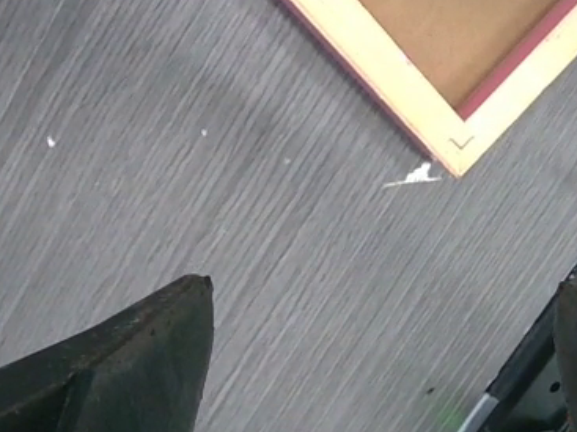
Question: Does point (29, 153) lie beyond 100 millimeters of the camera? Reply YES or NO.
Answer: YES

Question: i need the depth for point (525, 399)
In millimeters, please. Tell me briefly.
Answer: 313 millimeters from the camera.

Question: Point (247, 87) and point (294, 329): which is further from the camera? Tell me briefly.
Answer: Point (294, 329) is more distant.

Question: From where the camera sits, does point (2, 117) lie nearer than point (194, 252)? Reply YES or NO.
Answer: YES

Question: distance from camera to point (389, 278)? In millimeters, please. Tell me briefly.
Answer: 271 millimeters or so.

